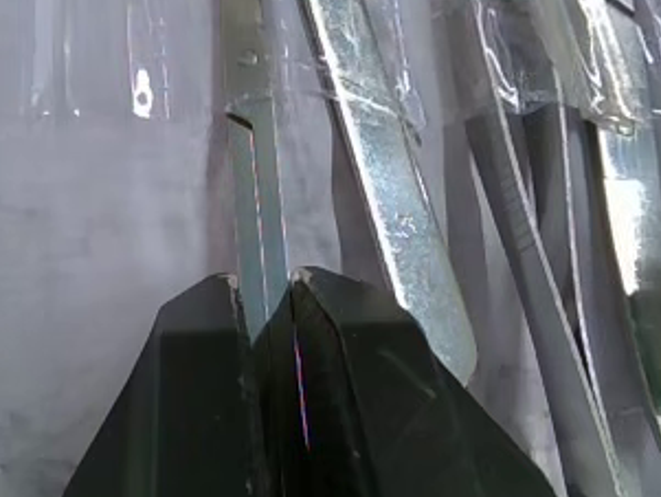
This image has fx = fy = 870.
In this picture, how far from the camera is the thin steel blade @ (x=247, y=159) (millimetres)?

122mm.

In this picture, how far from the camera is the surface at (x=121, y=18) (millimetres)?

128mm.

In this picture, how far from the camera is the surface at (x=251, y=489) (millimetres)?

63mm.

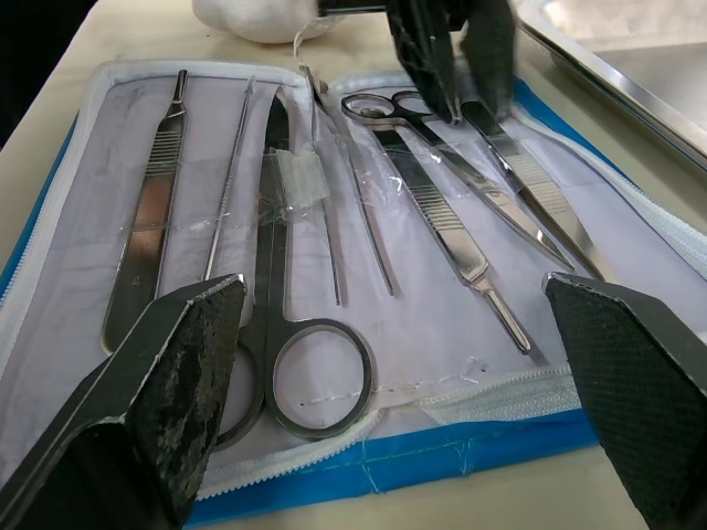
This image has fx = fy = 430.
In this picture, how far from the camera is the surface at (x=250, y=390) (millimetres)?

93mm.

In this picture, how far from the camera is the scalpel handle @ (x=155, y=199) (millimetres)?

131mm.

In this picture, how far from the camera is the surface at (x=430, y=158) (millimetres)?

152mm.

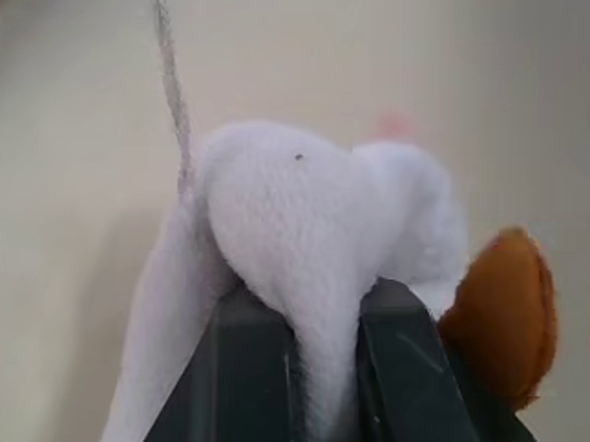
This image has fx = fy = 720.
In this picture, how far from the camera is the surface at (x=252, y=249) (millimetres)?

81mm.

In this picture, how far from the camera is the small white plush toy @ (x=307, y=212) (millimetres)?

80mm.

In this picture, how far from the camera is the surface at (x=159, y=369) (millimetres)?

91mm.

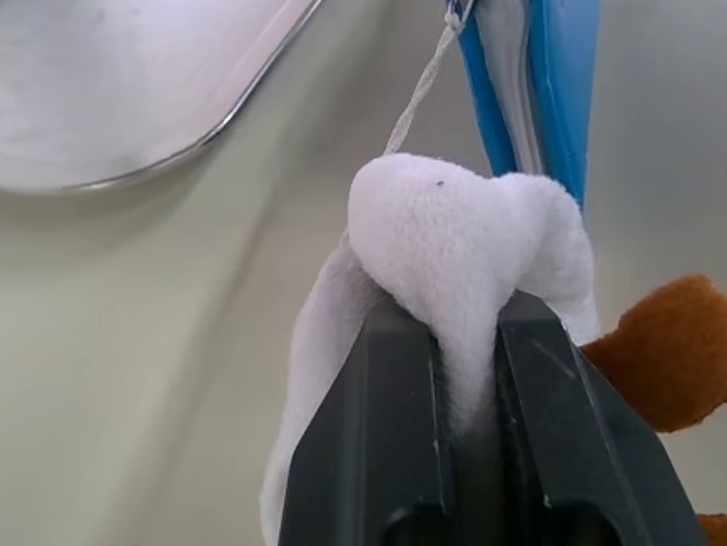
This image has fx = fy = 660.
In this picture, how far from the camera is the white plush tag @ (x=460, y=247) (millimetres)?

77mm.

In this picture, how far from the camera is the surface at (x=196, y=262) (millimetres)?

191mm.

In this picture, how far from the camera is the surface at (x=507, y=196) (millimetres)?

85mm.

